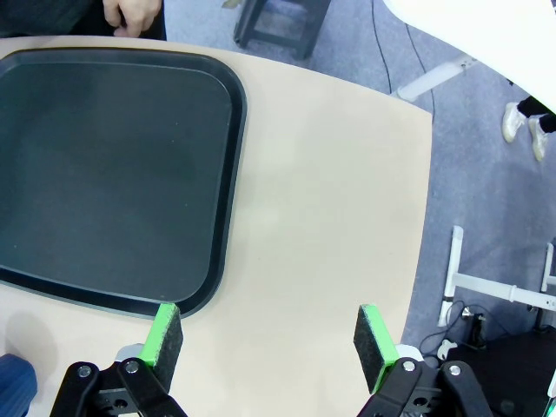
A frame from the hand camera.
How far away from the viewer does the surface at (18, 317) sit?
Looks like 25.9 centimeters.

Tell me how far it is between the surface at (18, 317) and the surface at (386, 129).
The distance is about 49.1 centimeters.

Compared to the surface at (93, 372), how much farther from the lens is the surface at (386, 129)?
I'd say 27.6 centimeters.

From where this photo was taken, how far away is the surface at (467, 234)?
Approximately 138.1 centimeters.

